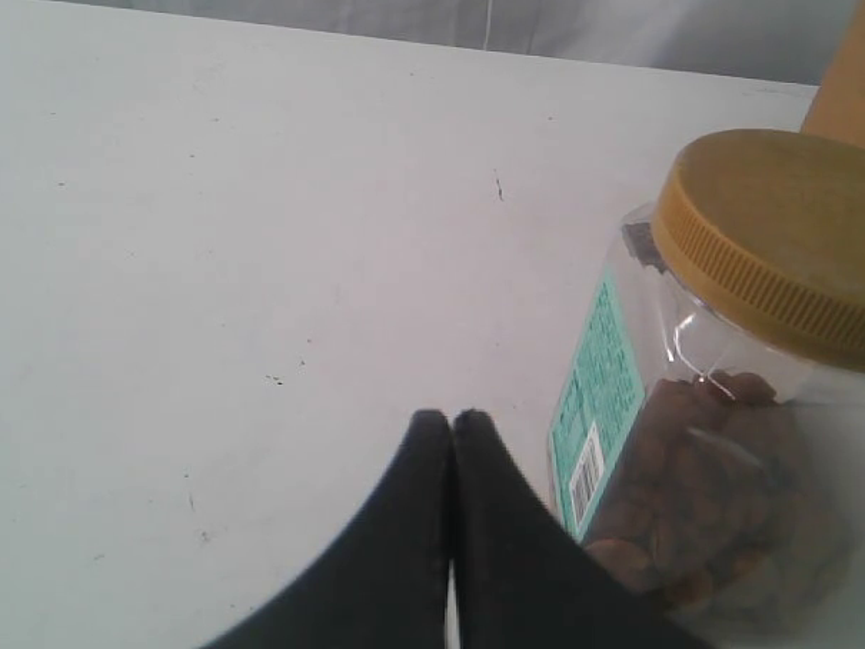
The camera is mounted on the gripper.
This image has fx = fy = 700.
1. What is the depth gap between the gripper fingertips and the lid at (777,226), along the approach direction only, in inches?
approx. 2.9 inches
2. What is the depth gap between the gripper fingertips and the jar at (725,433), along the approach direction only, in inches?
approx. 2.4 inches
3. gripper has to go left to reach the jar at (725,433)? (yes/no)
no
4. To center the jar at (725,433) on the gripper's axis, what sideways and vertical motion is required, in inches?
right: 2.9 inches; down: 1.3 inches
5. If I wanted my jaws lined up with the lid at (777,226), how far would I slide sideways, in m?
right: 0.084 meters
